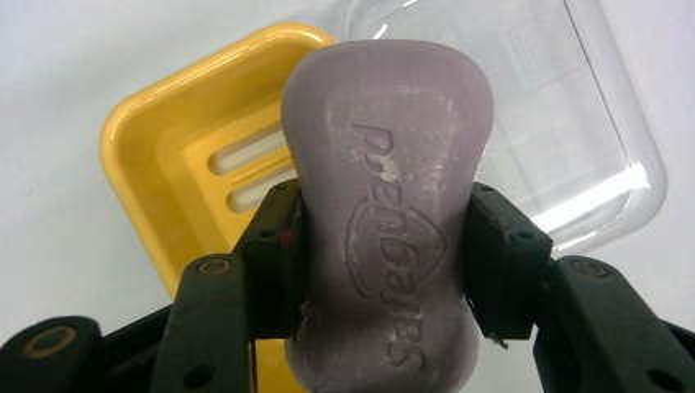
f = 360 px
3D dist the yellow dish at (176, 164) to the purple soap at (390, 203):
10.7 centimetres
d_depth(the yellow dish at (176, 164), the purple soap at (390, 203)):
7.4 centimetres
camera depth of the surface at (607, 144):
15.3 centimetres
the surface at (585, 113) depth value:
15.1 centimetres
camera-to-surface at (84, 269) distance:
16.0 centimetres
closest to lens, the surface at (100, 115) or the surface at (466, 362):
The surface at (466, 362)
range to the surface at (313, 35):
11.6 centimetres
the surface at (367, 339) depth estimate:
7.1 centimetres
